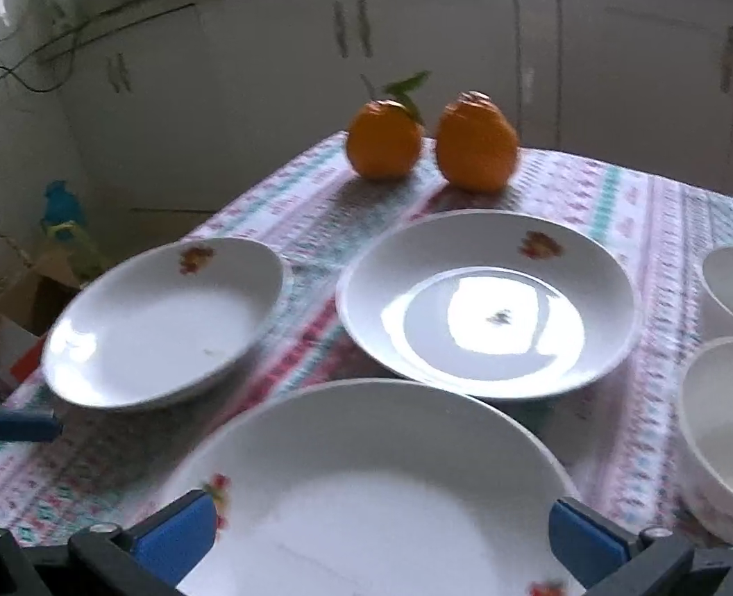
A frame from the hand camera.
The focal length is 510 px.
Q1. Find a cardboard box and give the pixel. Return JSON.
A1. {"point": [21, 306]}

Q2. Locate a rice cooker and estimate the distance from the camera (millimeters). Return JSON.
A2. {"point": null, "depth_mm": null}

